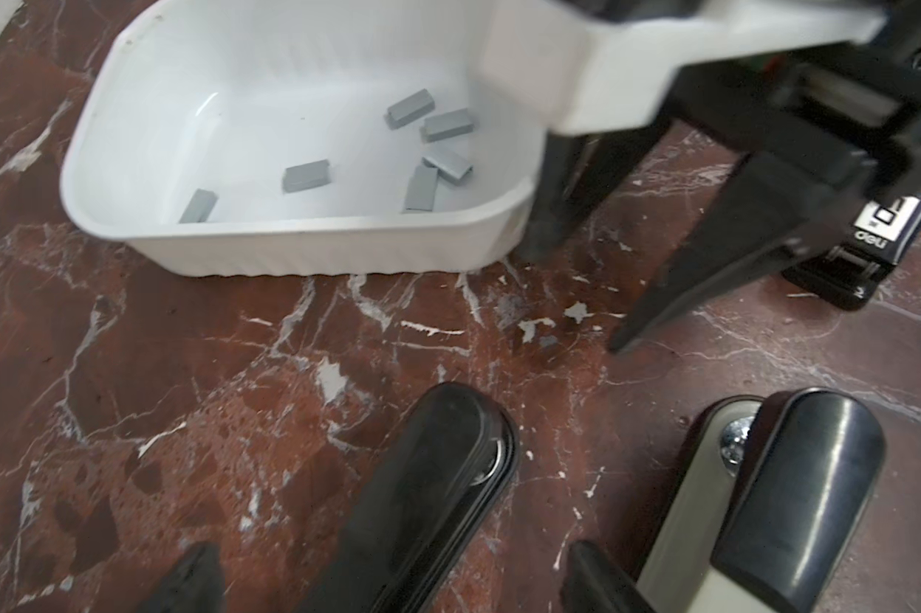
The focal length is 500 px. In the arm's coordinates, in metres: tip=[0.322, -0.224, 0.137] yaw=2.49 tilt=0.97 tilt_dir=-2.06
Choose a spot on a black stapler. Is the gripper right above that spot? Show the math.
Black stapler: at (425, 496)
Going straight down, the gripper lands at: (460, 568)
Offset right in the image ≈ -0.004 m
Offset up in the image ≈ 0.020 m
Image right, in the arm's axes = (cos(yaw), sin(yaw)) = (cos(2.49), sin(2.49)) = (-0.795, 0.606)
Image up, in the arm's axes = (-sin(yaw), cos(yaw)) = (-0.606, -0.795)
Move = offset right · image right + offset up · image up = -0.004 · (-0.795, 0.606) + 0.020 · (-0.606, -0.795) = (-0.009, -0.018) m
Goal = tip + move = (0.322, -0.224) + (-0.009, -0.018) = (0.313, -0.242) m
Distance to move = √((-0.009)² + (-0.018)²) = 0.02012 m
Lined up (within 0.02 m)? 0.02012 ≥ 0.02, so no
